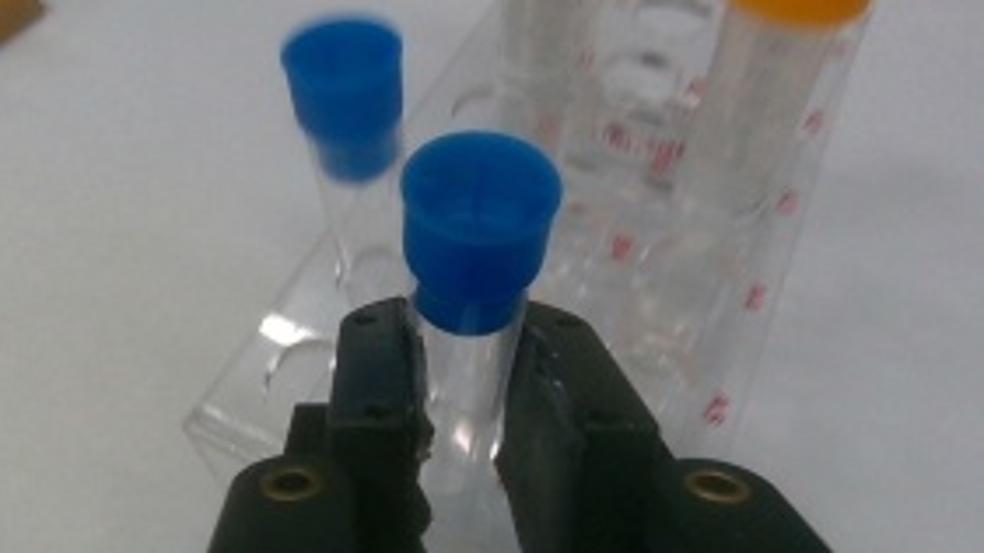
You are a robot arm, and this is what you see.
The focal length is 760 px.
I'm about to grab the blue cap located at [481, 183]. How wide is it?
about 1.2 cm
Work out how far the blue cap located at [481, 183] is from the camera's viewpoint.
about 6.3 cm
